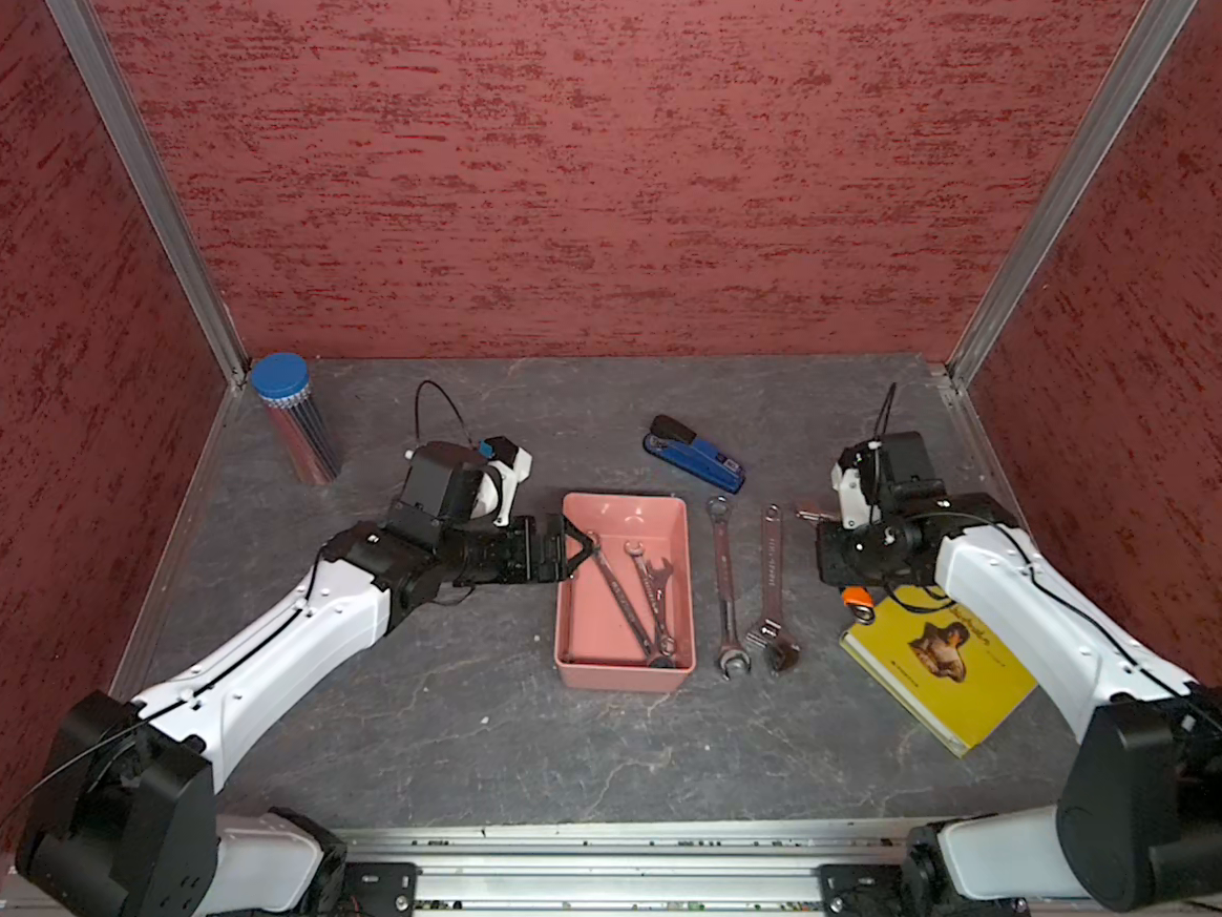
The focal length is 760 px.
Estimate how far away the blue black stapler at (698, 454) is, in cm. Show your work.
True size: about 15.1 cm
Endpoints: (649, 429), (746, 478)
Size in the image = sqrt((746 - 649)^2 + (478 - 429)^2) = 109 px
Depth = focal length * true size / size in the image = 760 * 15.1 / 109 = 105.3 cm
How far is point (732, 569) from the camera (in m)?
1.002
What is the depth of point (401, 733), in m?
0.866
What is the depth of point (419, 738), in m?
0.861
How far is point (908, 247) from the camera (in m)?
1.105
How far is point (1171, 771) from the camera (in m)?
0.425
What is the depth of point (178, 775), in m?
0.412
